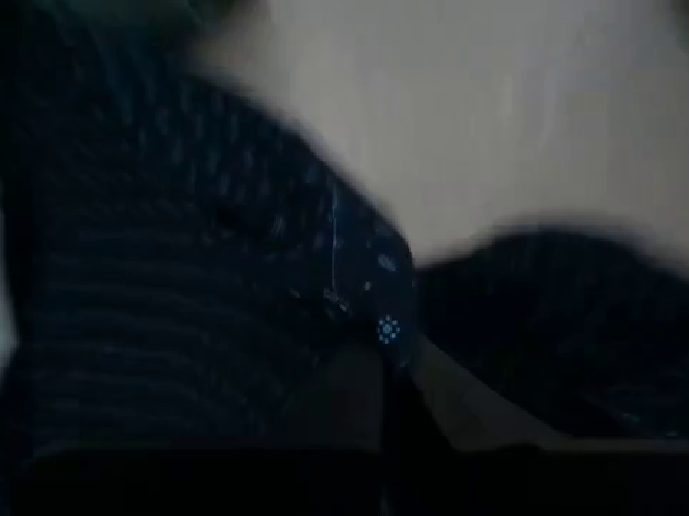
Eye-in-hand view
Between the surface at <73, 303> and the surface at <527, 91>, the lens is nearest to the surface at <73, 303>.
The photo places the surface at <503, 36> at a depth of 32.1 cm.
The distance between the camera and the surface at <662, 111> comes out to 28.9 cm.
The surface at <503, 36> lies at a distance from the surface at <257, 73> of about 17.5 cm.
The surface at <517, 66> appears at a camera distance of 31.2 cm.
The segment joining the surface at <584, 72> and the surface at <73, 303> has a length of 33.7 cm.
The distance from the camera to the surface at <257, 73> is 34.2 cm.
The surface at <584, 72> sits 30.4 cm from the camera.
